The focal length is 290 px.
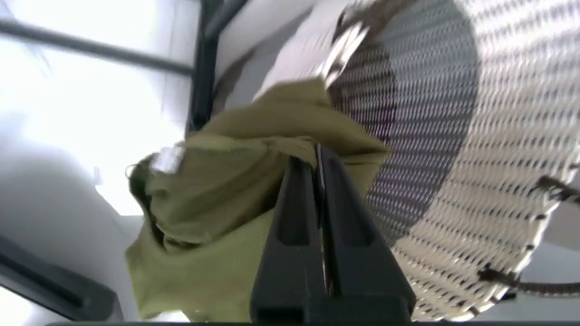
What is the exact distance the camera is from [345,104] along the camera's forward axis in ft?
2.212

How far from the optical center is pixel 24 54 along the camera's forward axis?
17.83 inches

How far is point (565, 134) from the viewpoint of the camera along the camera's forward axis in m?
0.341

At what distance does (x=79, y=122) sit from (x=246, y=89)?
0.350m

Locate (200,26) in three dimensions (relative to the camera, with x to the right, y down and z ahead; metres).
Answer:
(-0.157, -0.249, 0.533)

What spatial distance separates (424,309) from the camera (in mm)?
275

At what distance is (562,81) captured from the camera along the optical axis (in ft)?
1.207

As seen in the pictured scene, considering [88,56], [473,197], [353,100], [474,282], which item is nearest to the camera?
[474,282]

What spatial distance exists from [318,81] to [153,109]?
0.470 meters

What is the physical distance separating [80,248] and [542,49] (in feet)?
2.592

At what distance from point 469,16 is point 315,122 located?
41.3 cm

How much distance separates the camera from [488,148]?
41.1 cm

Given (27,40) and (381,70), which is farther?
(381,70)

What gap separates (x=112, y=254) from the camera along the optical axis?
1.775ft

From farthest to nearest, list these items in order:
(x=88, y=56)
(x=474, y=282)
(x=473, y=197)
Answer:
(x=88, y=56) → (x=473, y=197) → (x=474, y=282)

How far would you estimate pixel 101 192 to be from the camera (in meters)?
0.522

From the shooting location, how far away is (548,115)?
367mm

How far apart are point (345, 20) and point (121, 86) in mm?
477

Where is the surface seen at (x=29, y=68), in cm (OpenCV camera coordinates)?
(-40.7, -15.0, 45.9)

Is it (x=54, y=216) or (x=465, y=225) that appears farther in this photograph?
(x=54, y=216)

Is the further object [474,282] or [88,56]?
[88,56]

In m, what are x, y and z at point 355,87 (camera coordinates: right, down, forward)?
(0.150, -0.165, 0.638)

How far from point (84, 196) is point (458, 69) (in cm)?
67.5
